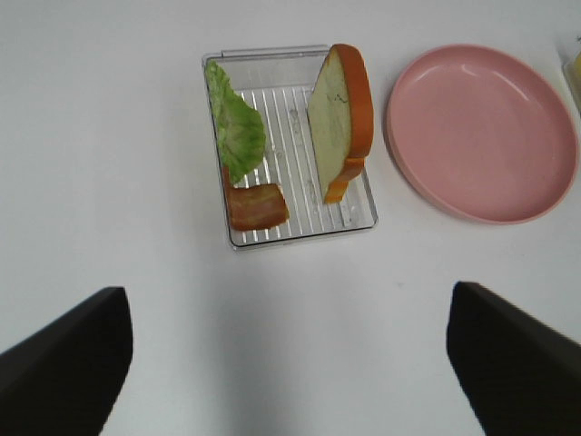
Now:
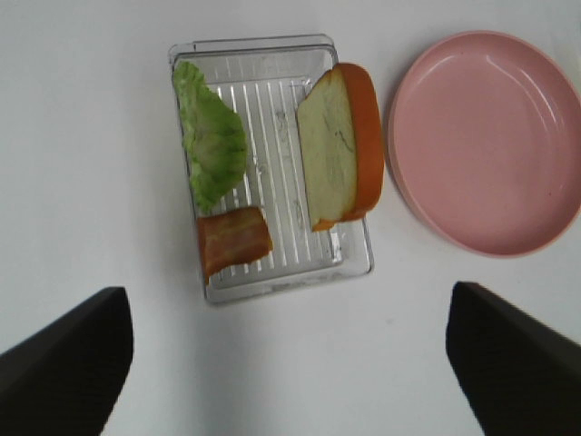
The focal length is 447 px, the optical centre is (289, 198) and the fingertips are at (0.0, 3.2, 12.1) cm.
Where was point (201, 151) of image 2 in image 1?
[228, 137]
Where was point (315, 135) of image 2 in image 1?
[321, 116]
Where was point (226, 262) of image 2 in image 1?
[249, 225]
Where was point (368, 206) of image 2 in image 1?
[364, 151]
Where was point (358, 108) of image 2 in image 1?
[349, 67]
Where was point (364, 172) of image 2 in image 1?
[357, 117]
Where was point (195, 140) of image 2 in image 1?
[223, 128]
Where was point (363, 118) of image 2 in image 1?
[353, 72]
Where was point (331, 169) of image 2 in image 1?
[334, 132]
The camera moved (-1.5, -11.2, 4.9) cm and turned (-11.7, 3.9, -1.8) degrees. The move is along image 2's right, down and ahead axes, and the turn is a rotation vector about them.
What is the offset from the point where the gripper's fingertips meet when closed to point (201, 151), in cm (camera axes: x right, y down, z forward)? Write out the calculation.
Same point in image 1: (228, 137)
Lens distortion: small
Without the rotation = (228, 137) rotated by (11.7, -3.9, 1.8) degrees = (196, 36)
Parallax in y = 36 - 151 = -115 px
Pixels from centre = 36 - 198 = -162 px
Depth = (focal length * move down - pixels from centre * move ahead) / parallax = (447 * (-11.2) - (-162) * 4.9) / (-115) = (-5006.4 - (-793.8)) / (-115) = -4212.6 / (-115) = 36.6 cm
Right of the camera = (x - centre x) * depth / focal length = (201 - 289) * 36.6 / 447 = -7.2 cm
Down from the camera = (y - centre y) * depth / focal length = (151 - 198) * 36.6 / 447 = -3.8 cm
From the fingertips = (right, down, depth) - fingertips = (-7.2, -3.8, 36.6) - (0.0, 3.2, 12.1) = (-7.2, -7.0, 24.5) cm
Would closing now pinch that exact spot? no
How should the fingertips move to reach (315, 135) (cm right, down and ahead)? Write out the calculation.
Same point in image 1: (321, 116)
Lens distortion: small
Without the rotation = (321, 116) rotated by (11.7, -3.9, 1.8) degrees = (296, 18)
Parallax in y = 18 - 135 = -117 px
Pixels from centre = 18 - 198 = -180 px
Depth = (focal length * move down - pixels from centre * move ahead) / parallax = (447 * (-11.2) - (-180) * 4.9) / (-117) = (-5006.4 - (-882)) / (-117) = -4124.4 / (-117) = 35.3 cm
Right of the camera = (x - centre x) * depth / focal length = (315 - 289) * 35.3 / 447 = 2.1 cm
Down from the camera = (y - centre y) * depth / focal length = (135 - 198) * 35.3 / 447 = -5.0 cm
From the fingertips = (right, down, depth) - fingertips = (2.1, -5.0, 35.3) - (0.0, 3.2, 12.1) = (2.1, -8.2, 23.2) cm
Would closing now pinch that exact spot? no
